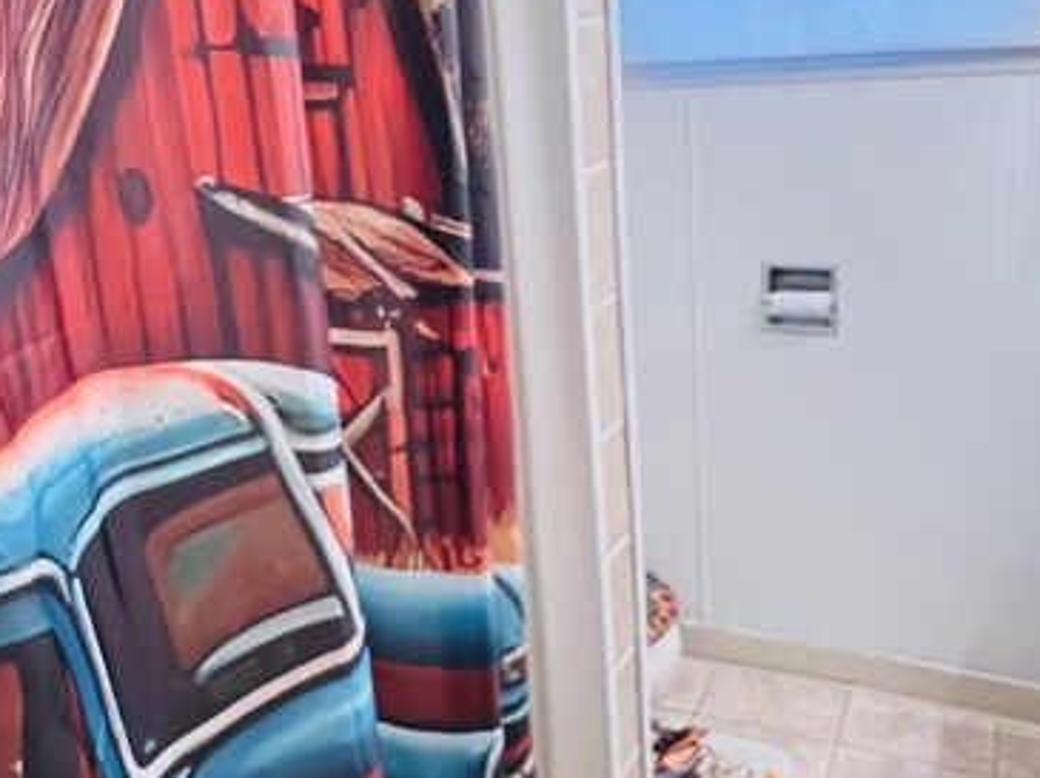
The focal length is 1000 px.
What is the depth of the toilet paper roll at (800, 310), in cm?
212.6
